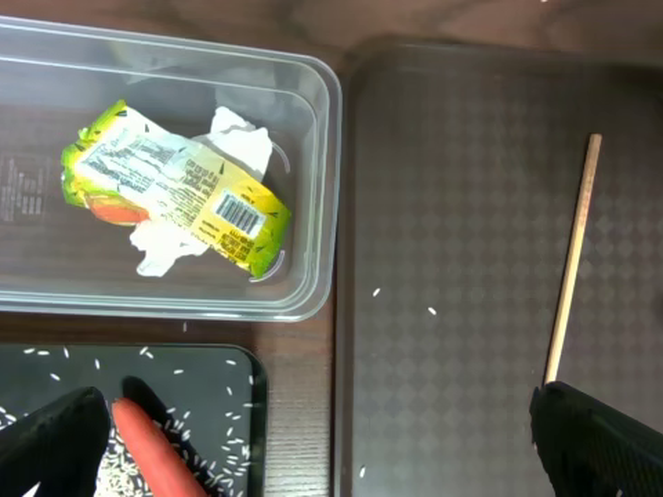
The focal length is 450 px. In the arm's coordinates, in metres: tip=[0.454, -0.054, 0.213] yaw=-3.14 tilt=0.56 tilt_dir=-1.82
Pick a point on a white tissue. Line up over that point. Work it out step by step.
White tissue: pixel (242, 142)
Where the gripper would land: (270, 322)
Offset right in the image ≈ -0.022 m
Offset up in the image ≈ 0.116 m
Image right, in the arm's axes = (cos(yaw), sin(yaw)) = (cos(-3.14), sin(-3.14)) = (-1.000, -0.002)
Image up, in the arm's axes = (-sin(yaw), cos(yaw)) = (0.002, -1.000)
Move = offset right × image right + offset up × image up = -0.022 × (-1.000, -0.002) + 0.116 × (0.002, -1.000) = (0.022, -0.116) m
Goal = tip + move = (0.454, -0.054) + (0.022, -0.116) = (0.476, -0.170) m
Length of the move = √(0.022² + (-0.116)²) = 0.118 m
Lined up already (within 0.02 m)? 0.118 ≥ 0.02, so no
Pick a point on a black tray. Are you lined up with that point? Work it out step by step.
Black tray: pixel (473, 118)
Where the gripper would land: (270, 322)
Offset right in the image ≈ 0.148 m
Offset up in the image ≈ 0.153 m
Image right, in the arm's axes = (cos(yaw), sin(yaw)) = (cos(-3.14), sin(-3.14)) = (-1.000, -0.002)
Image up, in the arm's axes = (-sin(yaw), cos(yaw)) = (0.002, -1.000)
Move = offset right × image right + offset up × image up = 0.148 × (-1.000, -0.002) + 0.153 × (0.002, -1.000) = (-0.148, -0.153) m
Goal = tip + move = (0.454, -0.054) + (-0.148, -0.153) = (0.306, -0.207) m
Length of the move = √((-0.148)² + (-0.153)²) = 0.213 m
Lined up (within 0.02 m)? 0.213 ≥ 0.02, so no
